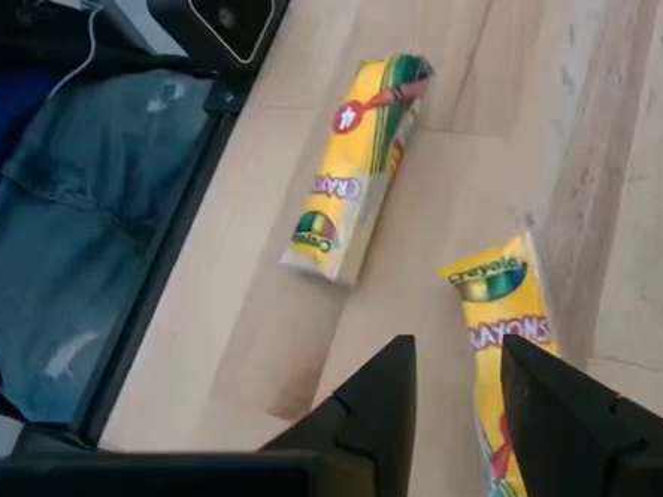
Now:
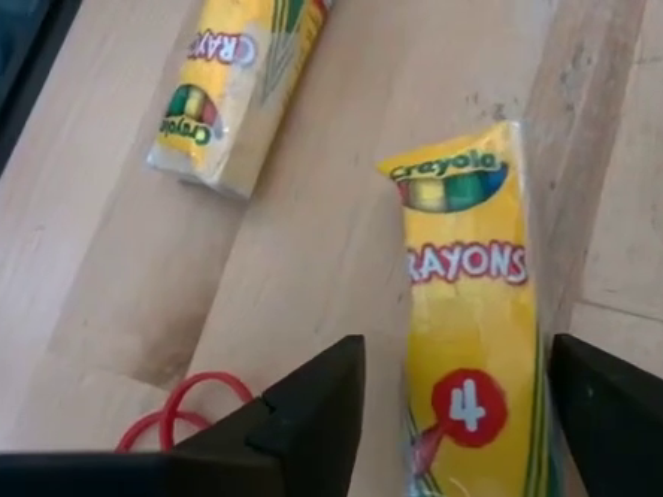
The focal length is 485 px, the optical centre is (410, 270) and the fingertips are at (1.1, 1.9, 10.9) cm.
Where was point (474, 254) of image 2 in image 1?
[513, 326]
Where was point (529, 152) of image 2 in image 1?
[545, 251]
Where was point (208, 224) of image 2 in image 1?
[322, 304]
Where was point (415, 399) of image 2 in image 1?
[487, 426]
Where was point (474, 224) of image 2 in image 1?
[510, 306]
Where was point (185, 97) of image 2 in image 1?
[312, 219]
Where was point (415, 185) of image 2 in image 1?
[467, 285]
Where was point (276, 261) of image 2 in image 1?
[373, 331]
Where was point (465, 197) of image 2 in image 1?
[501, 289]
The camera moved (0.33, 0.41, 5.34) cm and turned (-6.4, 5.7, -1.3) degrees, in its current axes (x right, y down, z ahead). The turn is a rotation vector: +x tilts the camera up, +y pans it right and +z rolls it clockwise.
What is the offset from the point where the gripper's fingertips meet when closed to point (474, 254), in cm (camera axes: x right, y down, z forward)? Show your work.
Match in image 1: (513, 326)
Lens distortion: small
Without the rotation = (513, 326) rotated by (6.4, -5.7, 1.3) degrees = (462, 273)
Disparity in y = 273 − 254 = 19 px
Pixels from centre = 273 − 270 = 3 px
Depth = (focal length × move down − pixels from centre × move ahead) ÷ disparity = (485 × 0.41 − 3 × 5.34) ÷ 19 = (198.85 − 16.02) ÷ 19 = 182.83 ÷ 19 = 9.6 cm
Right of the camera = (x − centre x) × depth ÷ focal length = (474 − 410) × 9.6 ÷ 485 = 1.3 cm
Down from the camera = (y − centre y) × depth ÷ focal length = (254 − 270) × 9.6 ÷ 485 = -0.3 cm
From the fingertips = (right, down, depth) − fingertips = (1.3, -0.3, 9.6) − (1.1, 1.9, 10.9) = (0.2, -2.2, -1.3) cm
Between the fingers? no
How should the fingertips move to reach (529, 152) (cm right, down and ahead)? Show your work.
Match in image 1: (545, 251)
Lens distortion: small
Without the rotation = (545, 251) rotated by (6.4, -5.7, 1.3) degrees = (496, 200)
Disparity in y = 200 − 152 = 48 px
Pixels from centre = 200 − 270 = -70 px
Depth = (focal length × move down − pixels from centre × move ahead) ÷ disparity = (485 × 0.41 − (-70) × 5.34) ÷ 48 = (198.85 − (-373.8)) ÷ 48 = 572.65 ÷ 48 = 11.9 cm
Right of the camera = (x − centre x) × depth ÷ focal length = (529 − 410) × 11.9 ÷ 485 = 2.9 cm
Down from the camera = (y − centre y) × depth ÷ focal length = (152 − 270) × 11.9 ÷ 485 = -2.9 cm
From the fingertips = (right, down, depth) − fingertips = (2.9, -2.9, 11.9) − (1.1, 1.9, 10.9) = (1.8, -4.8, 1.0) cm
Between the fingers? no
